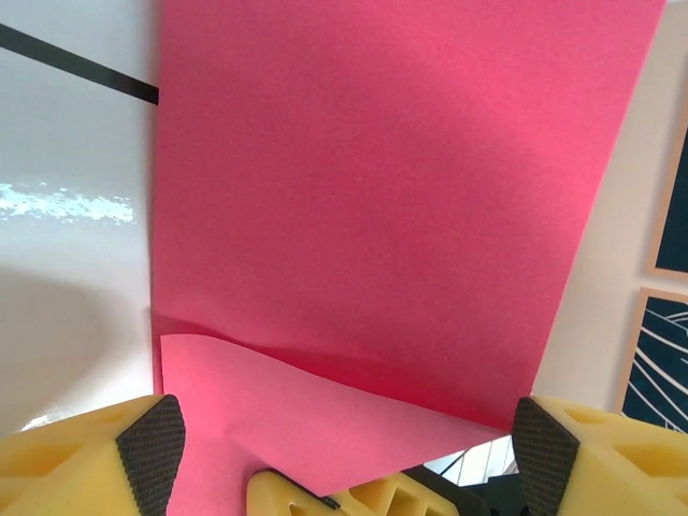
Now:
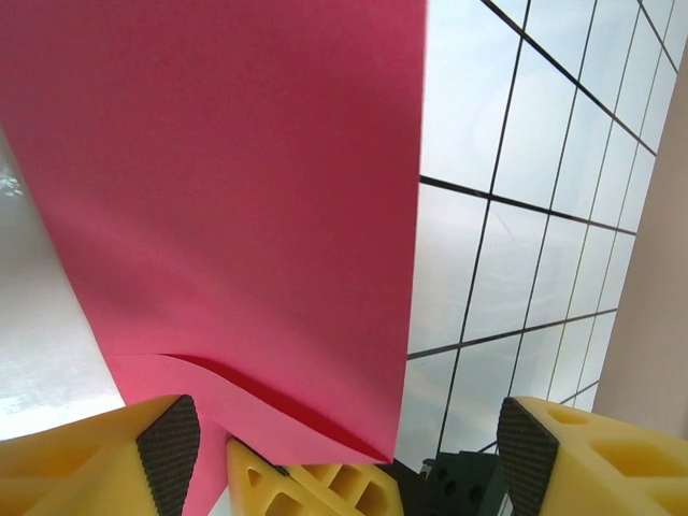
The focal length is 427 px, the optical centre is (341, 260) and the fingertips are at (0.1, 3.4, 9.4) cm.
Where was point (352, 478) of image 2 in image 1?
[407, 506]
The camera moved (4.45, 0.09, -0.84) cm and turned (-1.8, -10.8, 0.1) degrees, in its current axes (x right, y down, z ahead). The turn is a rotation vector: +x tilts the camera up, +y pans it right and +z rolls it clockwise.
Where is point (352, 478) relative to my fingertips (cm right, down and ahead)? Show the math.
In image 1: (407, 506)
Lens distortion: small
Without the rotation = (407, 506) rotated by (1.8, 10.8, -0.1) degrees = (491, 500)
Disparity in x = 491 - 352 = 139 px
Pixels from centre = 491 - 341 = 150 px
Depth = (focal length * move right - pixels from centre * move ahead) / disparity = (427 * 4.45 - 150 * (-0.84)) / 139 = (1900.15 - (-126)) / 139 = 2026.15 / 139 = 14.6 cm
Right of the camera = (x - centre x) * depth / focal length = (352 - 341) * 14.6 / 427 = 0.4 cm
Down from the camera = (y - centre y) * depth / focal length = (478 - 260) * 14.6 / 427 = 7.5 cm
Offset = (right, down, depth) - fingertips = (0.4, 7.5, 14.6) - (0.1, 3.4, 9.4) = (0.3, 4.1, 5.2) cm
Between the fingers? no
